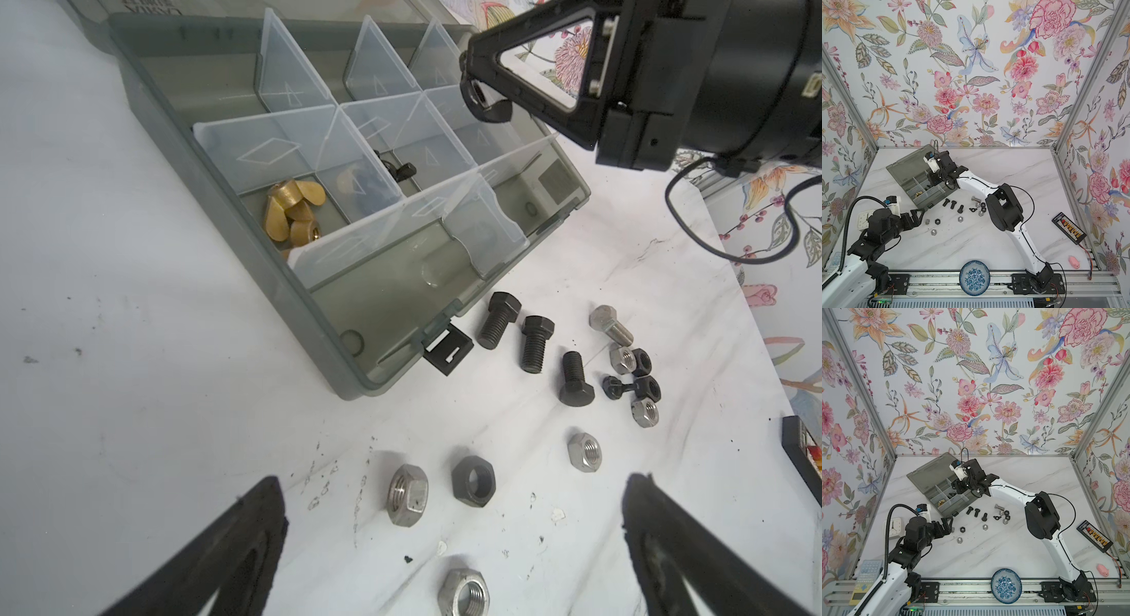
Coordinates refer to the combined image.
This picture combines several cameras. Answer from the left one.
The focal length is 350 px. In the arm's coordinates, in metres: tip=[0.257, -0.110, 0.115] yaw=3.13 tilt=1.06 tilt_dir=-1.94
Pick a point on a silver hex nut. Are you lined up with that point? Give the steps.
Silver hex nut: pixel (408, 494)
Going straight down, the gripper lands at: (338, 498)
Gap right in the image: about 0.028 m
Gap up in the image: about 0.001 m
Image right, in the arm's axes = (cos(yaw), sin(yaw)) = (cos(3.13), sin(3.13)) = (-1.000, 0.012)
Image up, in the arm's axes = (-sin(yaw), cos(yaw)) = (-0.012, -1.000)
Move = gap right * image right + gap up * image up = 0.028 * (-1.000, 0.012) + 0.001 * (-0.012, -1.000) = (-0.028, -0.001) m
Goal = tip + move = (0.257, -0.110) + (-0.028, -0.001) = (0.229, -0.111) m
Length of the move = sqrt((-0.028)^2 + (-0.001)^2) = 0.028 m
Lined up (within 0.02 m)? 0.028 >= 0.02, so no
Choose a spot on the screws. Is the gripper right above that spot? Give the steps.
Screws: pixel (532, 344)
Going straight down, the gripper lands at: (338, 498)
Gap right in the image: about 0.134 m
Gap up in the image: about 0.099 m
Image right, in the arm's axes = (cos(yaw), sin(yaw)) = (cos(3.13), sin(3.13)) = (-1.000, 0.012)
Image up, in the arm's axes = (-sin(yaw), cos(yaw)) = (-0.012, -1.000)
Move = gap right * image right + gap up * image up = 0.134 * (-1.000, 0.012) + 0.099 * (-0.012, -1.000) = (-0.135, -0.097) m
Goal = tip + move = (0.257, -0.110) + (-0.135, -0.097) = (0.122, -0.207) m
Length of the move = sqrt((-0.135)^2 + (-0.097)^2) = 0.166 m
Lined up (within 0.02 m)? 0.166 >= 0.02, so no
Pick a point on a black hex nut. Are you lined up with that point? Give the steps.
Black hex nut: pixel (474, 481)
Going straight down, the gripper lands at: (338, 498)
Gap right in the image: about 0.077 m
Gap up in the image: about 0.008 m
Image right, in the arm's axes = (cos(yaw), sin(yaw)) = (cos(3.13), sin(3.13)) = (-1.000, 0.012)
Image up, in the arm's axes = (-sin(yaw), cos(yaw)) = (-0.012, -1.000)
Move = gap right * image right + gap up * image up = 0.077 * (-1.000, 0.012) + 0.008 * (-0.012, -1.000) = (-0.077, -0.007) m
Goal = tip + move = (0.257, -0.110) + (-0.077, -0.007) = (0.180, -0.117) m
Length of the move = sqrt((-0.077)^2 + (-0.007)^2) = 0.077 m
Lined up (within 0.02 m)? 0.077 >= 0.02, so no
